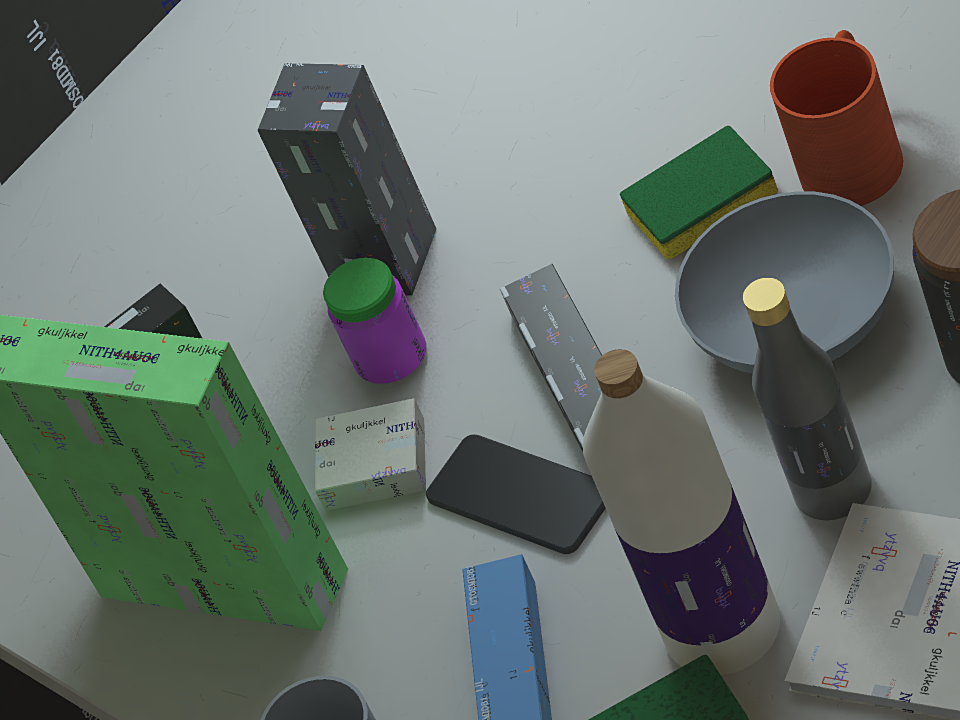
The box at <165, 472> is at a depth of 2.81 m.
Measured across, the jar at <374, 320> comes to 0.06 m.
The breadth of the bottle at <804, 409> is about 0.06 m.
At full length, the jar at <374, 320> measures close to 0.10 m.
